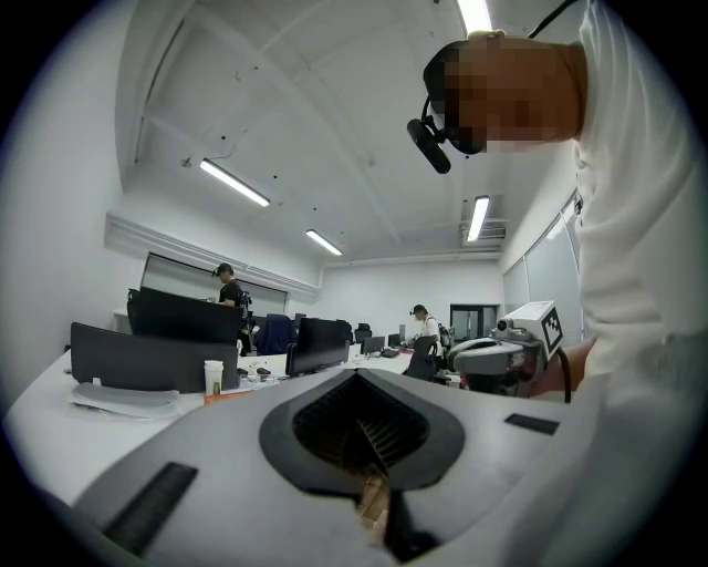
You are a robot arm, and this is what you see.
Not the pixel distance, the real one: how far is the point at [368, 354] from the point at [280, 251] (m)? 3.56 m
In this photo, does the cup lie less than 0.3 m from the point the shot was taken from? (Y/N) N
Estimate how far from the lens the point at [210, 227] is. In m, please. 2.78 m
